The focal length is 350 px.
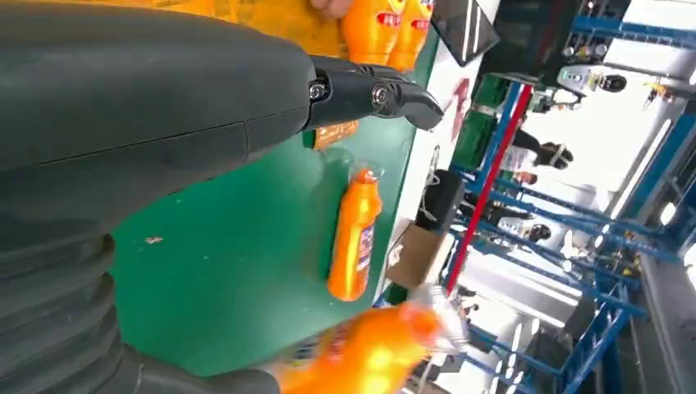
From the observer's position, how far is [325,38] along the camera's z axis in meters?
0.459

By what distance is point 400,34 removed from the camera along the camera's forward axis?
19.20 inches

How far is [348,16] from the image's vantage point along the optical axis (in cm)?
40.4

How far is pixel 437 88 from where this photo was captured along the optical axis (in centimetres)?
94.3

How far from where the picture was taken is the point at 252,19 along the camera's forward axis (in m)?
0.354

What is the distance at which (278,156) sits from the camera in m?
0.471
